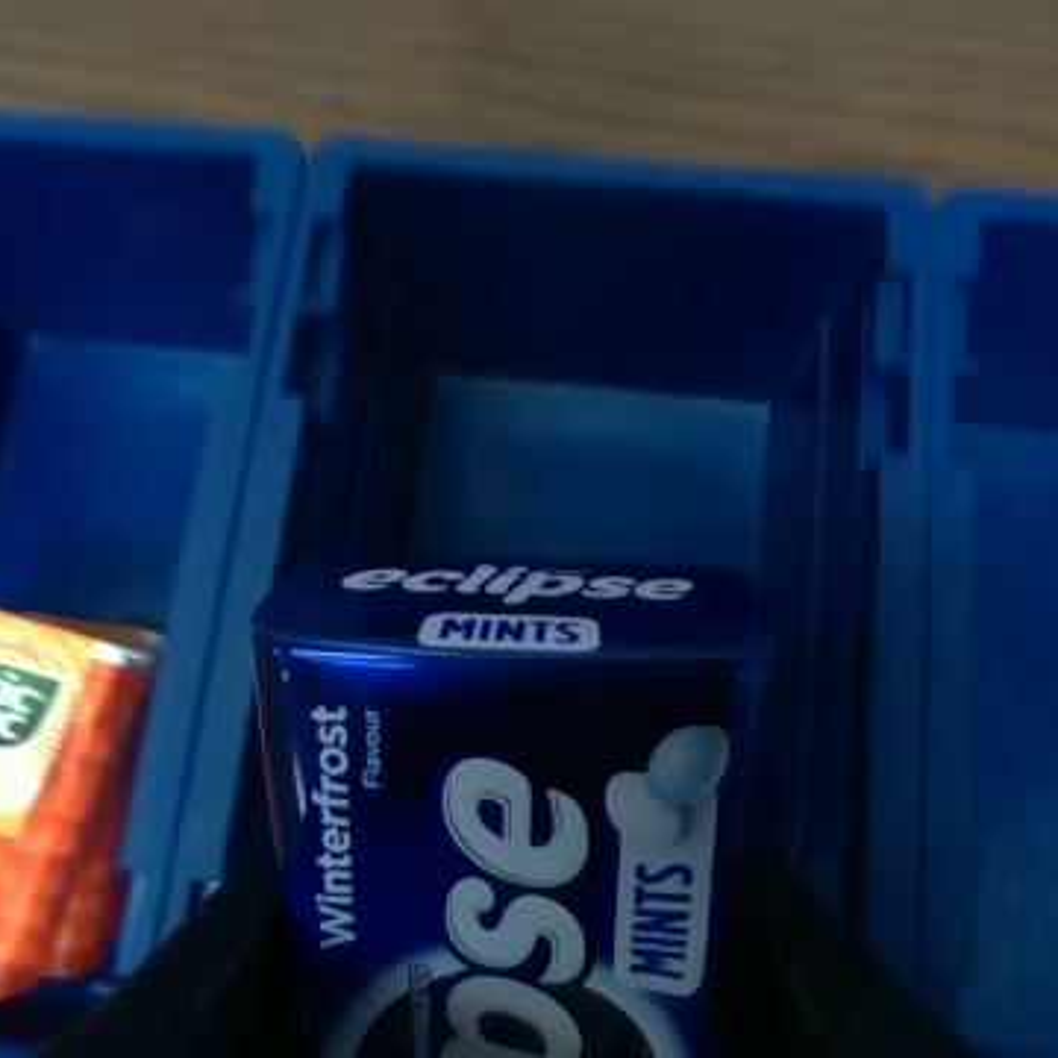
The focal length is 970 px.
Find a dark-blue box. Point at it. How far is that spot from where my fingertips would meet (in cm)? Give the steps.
Where the fingertips would meet: at (552, 834), depth ≈ 9.9 cm
Dark-blue box: at (509, 794), depth ≈ 7.0 cm
Ahead = object depth - fingertip depth = 7.0 - 9.9 = -2.9 cm
Right of the fingertips ≈ -0.3 cm
Down from the fingertips ≈ -1.2 cm
Straight-line distance = √(ahead² + right² + down²) = √((-2.9)² + (-0.3)² + (-1.2)²) = 3.2 cm
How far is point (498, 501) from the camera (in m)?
0.22
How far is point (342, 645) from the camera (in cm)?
6.9
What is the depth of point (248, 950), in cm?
7.0
